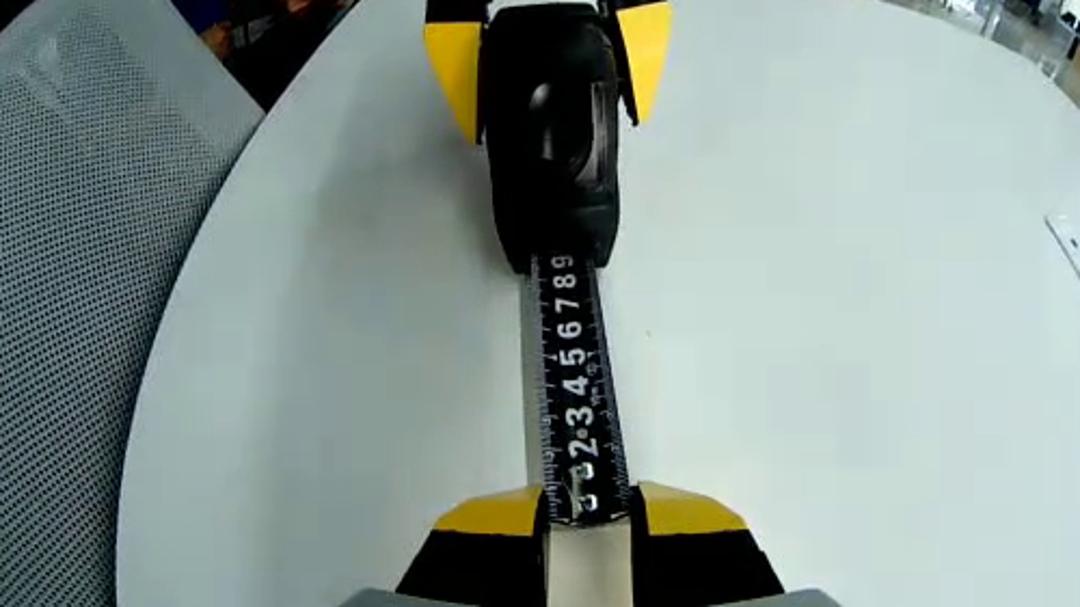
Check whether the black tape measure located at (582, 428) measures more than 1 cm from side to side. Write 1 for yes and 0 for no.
1
